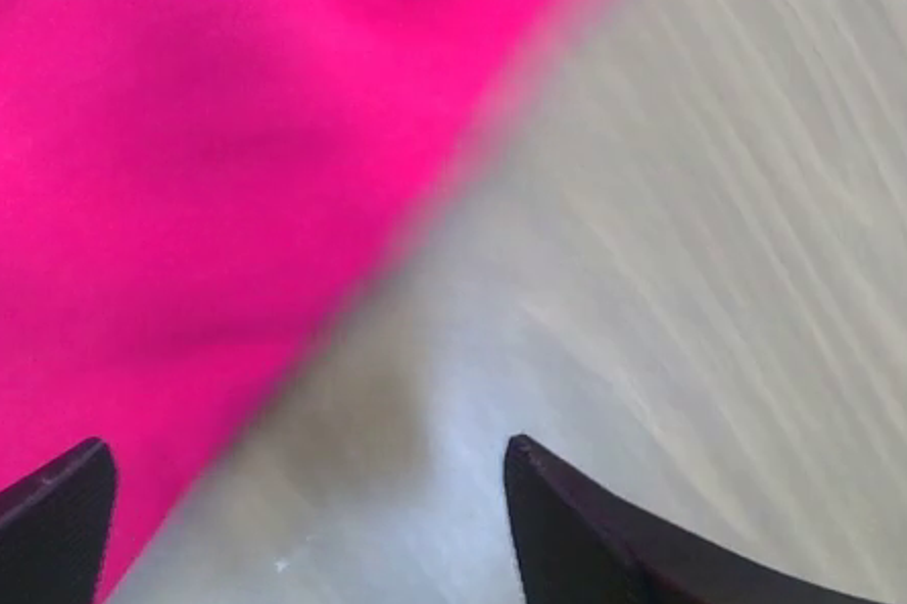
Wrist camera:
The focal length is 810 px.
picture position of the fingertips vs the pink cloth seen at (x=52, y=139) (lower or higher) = lower
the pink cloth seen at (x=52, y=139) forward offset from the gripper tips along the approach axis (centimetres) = 9.0
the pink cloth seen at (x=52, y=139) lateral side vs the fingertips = left
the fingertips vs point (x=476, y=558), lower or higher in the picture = higher
